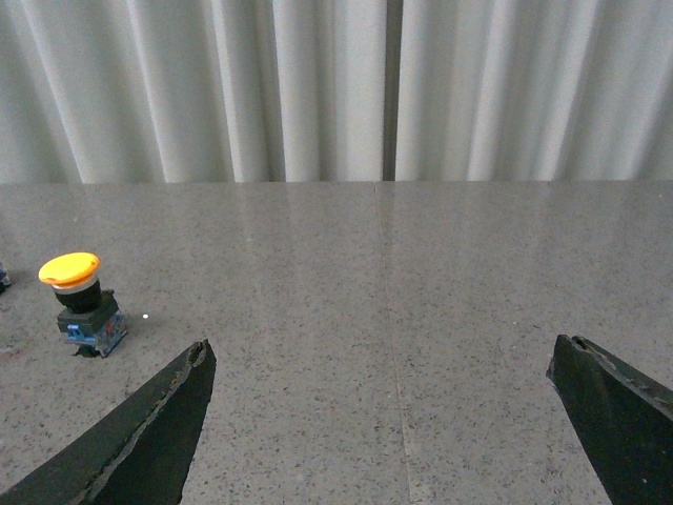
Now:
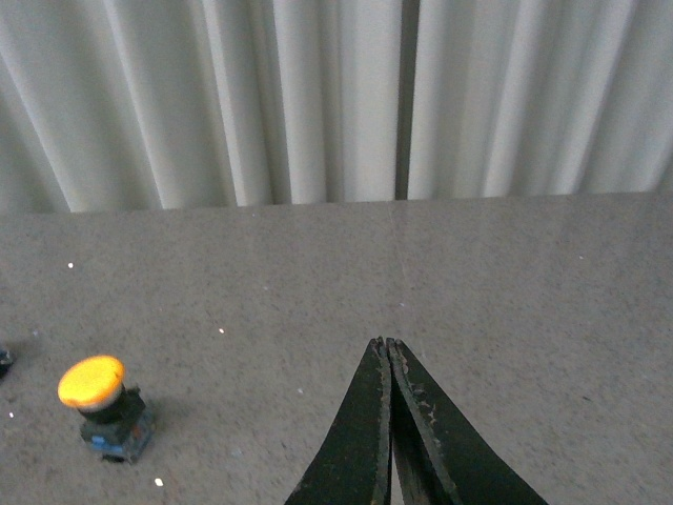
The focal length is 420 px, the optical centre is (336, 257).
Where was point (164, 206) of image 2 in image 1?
[167, 181]
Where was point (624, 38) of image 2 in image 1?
[592, 26]
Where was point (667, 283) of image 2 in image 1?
[633, 247]
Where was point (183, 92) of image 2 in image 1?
[188, 73]
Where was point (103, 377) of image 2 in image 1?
[81, 263]
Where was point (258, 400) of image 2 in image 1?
[226, 317]
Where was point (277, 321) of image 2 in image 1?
[254, 263]
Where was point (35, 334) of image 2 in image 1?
[34, 265]
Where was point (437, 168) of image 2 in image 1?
[423, 151]
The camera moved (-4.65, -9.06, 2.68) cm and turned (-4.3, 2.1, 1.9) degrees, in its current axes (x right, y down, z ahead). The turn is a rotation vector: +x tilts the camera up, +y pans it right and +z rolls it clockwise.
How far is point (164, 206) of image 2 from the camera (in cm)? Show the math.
Same point in image 1: (167, 181)
Lens distortion: small
With the camera's turn undone = (167, 181) rotated by (4.3, -2.1, -1.9) degrees = (143, 153)
Shift in y = 153 - 206 = -53 px
Pixels from centre = 153 - 257 = -104 px
Depth = (focal length × move down - pixels from centre × move ahead) / shift = (420 × (-9.06) - (-104) × 2.68) / (-53) = (-3805.2 - (-278.72)) / (-53) = -3526.48 / (-53) = 66.5 cm
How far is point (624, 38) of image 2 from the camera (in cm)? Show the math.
Same point in image 1: (592, 26)
Lens distortion: small
With the camera's turn undone = (592, 26) rotated by (4.3, -2.1, -1.9) degrees = (574, -20)
Shift in y = -20 - 38 = -58 px
Pixels from centre = -20 - 257 = -277 px
Depth = (focal length × move down - pixels from centre × move ahead) / shift = (420 × (-9.06) - (-277) × 2.68) / (-58) = (-3805.2 - (-742.36)) / (-58) = -3062.84 / (-58) = 52.8 cm
